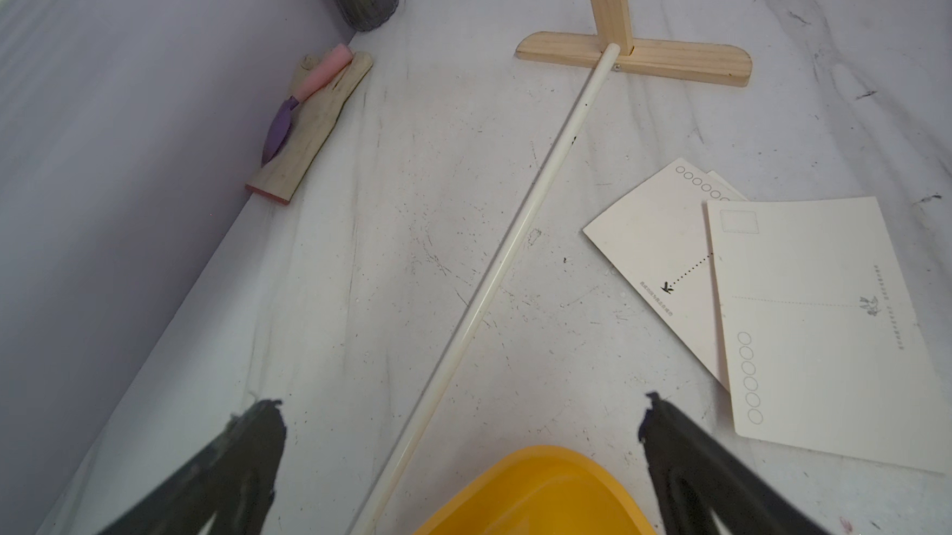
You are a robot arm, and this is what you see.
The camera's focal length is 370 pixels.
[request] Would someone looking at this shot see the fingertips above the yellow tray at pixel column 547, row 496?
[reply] yes
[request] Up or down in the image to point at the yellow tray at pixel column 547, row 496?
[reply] down
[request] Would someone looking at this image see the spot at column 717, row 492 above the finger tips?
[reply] no
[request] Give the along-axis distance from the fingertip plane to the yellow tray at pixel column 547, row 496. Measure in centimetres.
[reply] 7.0
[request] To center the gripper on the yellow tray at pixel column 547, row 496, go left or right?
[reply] right
